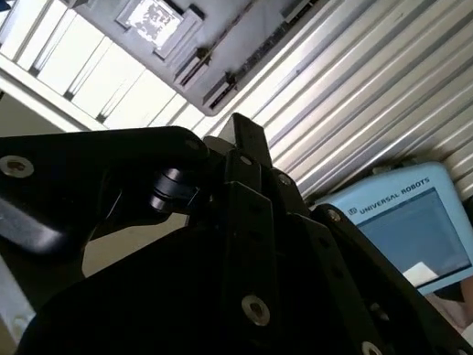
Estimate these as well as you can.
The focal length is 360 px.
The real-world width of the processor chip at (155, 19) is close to 4 cm.
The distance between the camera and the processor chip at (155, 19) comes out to 32 cm.
